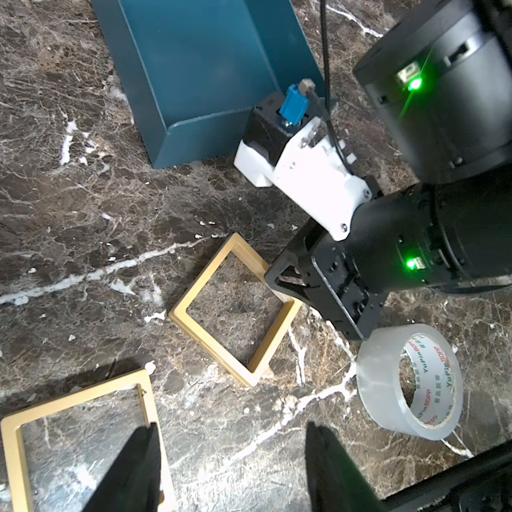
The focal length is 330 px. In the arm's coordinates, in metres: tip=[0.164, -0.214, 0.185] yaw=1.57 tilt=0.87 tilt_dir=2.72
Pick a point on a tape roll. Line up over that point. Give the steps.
Tape roll: pixel (427, 419)
Going straight down, the gripper lands at: (143, 396)
Offset right in the picture ≈ 0.271 m
Offset up in the picture ≈ -0.028 m
Picture right, in the arm's axes = (cos(yaw), sin(yaw)) = (cos(1.57), sin(1.57)) = (0.001, 1.000)
Picture up, in the arm's axes = (-sin(yaw), cos(yaw)) = (-1.000, 0.001)
Move = offset right · picture right + offset up · picture up = 0.271 · (0.001, 1.000) + (-0.028) · (-1.000, 0.001) = (0.028, 0.271) m
Target = tip + move = (0.164, -0.214) + (0.028, 0.271) = (0.192, 0.057) m
Distance to move = √(0.028² + 0.271²) = 0.272 m
Lined up before the move (within 0.02 m)? 0.272 ≥ 0.02, so no
